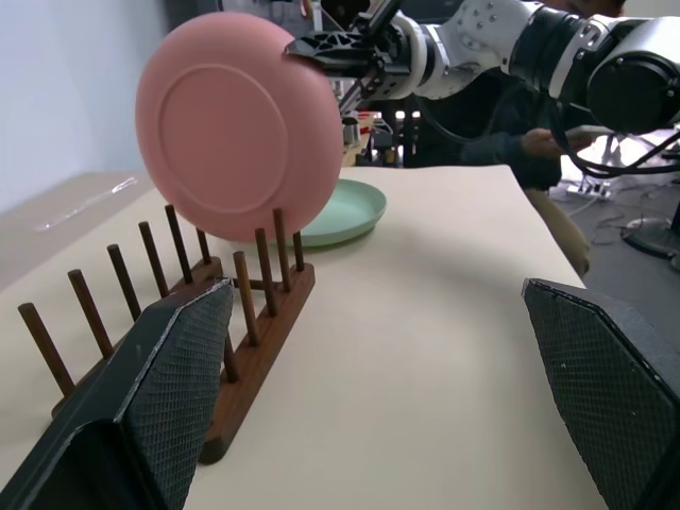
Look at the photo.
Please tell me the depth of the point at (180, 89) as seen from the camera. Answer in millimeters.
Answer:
Approx. 317 mm
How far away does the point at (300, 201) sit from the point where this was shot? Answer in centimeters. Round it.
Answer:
Approx. 35 cm
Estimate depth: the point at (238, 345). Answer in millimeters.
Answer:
Approx. 328 mm
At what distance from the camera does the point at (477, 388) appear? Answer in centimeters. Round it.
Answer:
Approx. 29 cm
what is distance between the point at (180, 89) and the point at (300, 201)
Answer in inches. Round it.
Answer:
Approx. 5 in
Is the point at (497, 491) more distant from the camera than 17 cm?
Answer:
Yes
